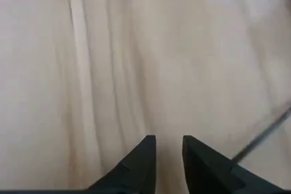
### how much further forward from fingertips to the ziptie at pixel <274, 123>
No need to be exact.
0.05 meters

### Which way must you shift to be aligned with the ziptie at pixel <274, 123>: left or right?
Right

